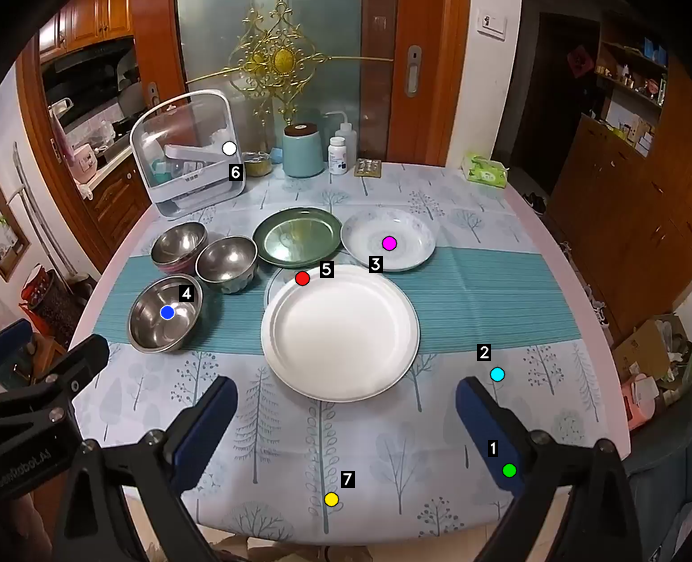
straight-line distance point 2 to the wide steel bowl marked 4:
22 inches.
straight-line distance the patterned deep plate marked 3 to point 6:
17 inches.
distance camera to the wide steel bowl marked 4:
16 inches.
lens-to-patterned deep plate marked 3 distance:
20 inches.
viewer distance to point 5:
17 inches.
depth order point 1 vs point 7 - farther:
Point 7.
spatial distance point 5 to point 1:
16 inches.
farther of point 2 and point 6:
Point 6.
